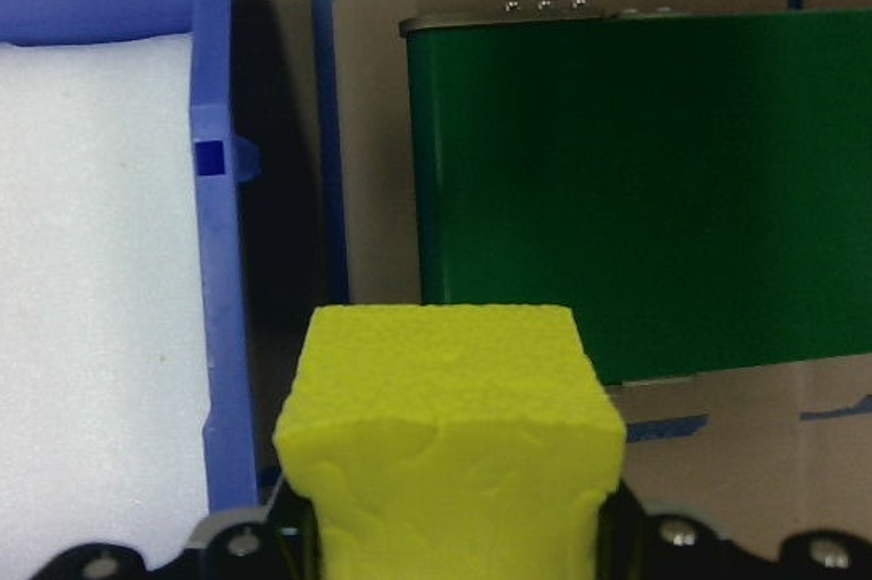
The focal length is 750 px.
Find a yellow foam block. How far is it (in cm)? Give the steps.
Pixel: (450, 435)
Opposite edges: (276, 445), (622, 445)
Size in the image = 622 - 276 = 346 px
Physical size ~ 5.6 cm
Distance from the camera = focal length * physical size / size in the image = 750 * 5.6 / 346 = 12.1 cm
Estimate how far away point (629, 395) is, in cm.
38.3
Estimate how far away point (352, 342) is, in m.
0.14
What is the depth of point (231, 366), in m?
0.23
